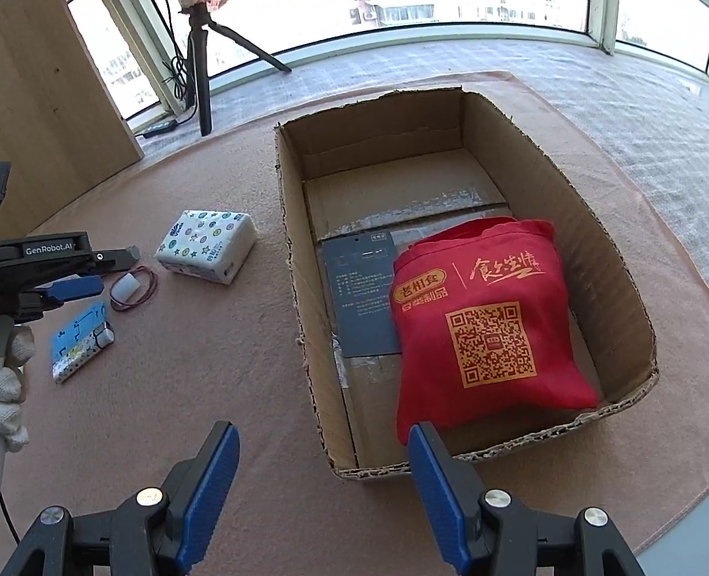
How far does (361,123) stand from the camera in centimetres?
27.6

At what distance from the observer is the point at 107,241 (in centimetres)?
33.7

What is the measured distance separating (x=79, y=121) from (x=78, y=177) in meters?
0.097

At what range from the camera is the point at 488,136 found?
0.260 m

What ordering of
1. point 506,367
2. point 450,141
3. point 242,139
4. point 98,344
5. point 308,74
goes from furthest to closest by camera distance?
point 308,74
point 242,139
point 450,141
point 98,344
point 506,367

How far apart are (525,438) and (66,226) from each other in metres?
0.586

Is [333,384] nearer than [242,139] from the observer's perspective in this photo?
Yes

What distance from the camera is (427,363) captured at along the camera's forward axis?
0.159 metres

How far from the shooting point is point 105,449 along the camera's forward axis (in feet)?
0.652

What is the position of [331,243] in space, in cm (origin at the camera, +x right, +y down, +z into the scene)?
(-1.6, -3.2, 25.8)

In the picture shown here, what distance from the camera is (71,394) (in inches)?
9.10

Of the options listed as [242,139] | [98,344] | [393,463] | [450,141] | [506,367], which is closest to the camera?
[506,367]

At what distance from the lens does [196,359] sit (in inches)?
9.05

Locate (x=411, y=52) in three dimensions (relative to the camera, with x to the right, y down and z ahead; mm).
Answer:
(102, -393, 488)

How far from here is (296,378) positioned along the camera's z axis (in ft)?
0.695

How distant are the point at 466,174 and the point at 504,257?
0.138 meters

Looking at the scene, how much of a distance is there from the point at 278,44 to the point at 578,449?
26.60 inches

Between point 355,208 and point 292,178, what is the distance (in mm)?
54

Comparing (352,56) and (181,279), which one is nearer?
(181,279)

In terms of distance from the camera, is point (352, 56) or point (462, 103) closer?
point (462, 103)

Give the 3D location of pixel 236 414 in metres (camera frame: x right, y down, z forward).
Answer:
(-0.074, 0.079, 0.203)

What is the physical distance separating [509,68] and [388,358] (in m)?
0.500

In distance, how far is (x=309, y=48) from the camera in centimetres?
51.4
